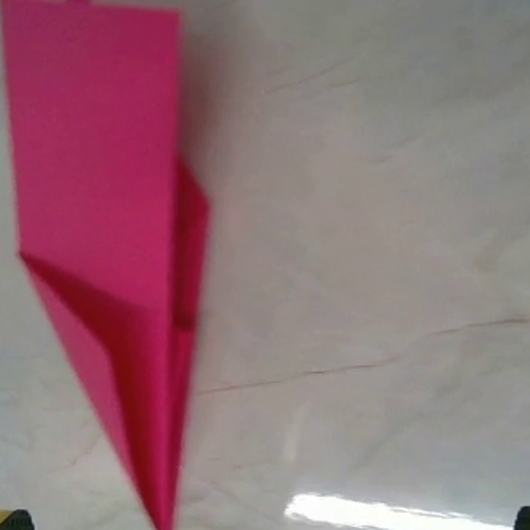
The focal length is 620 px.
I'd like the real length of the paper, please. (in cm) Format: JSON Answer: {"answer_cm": 16.9}
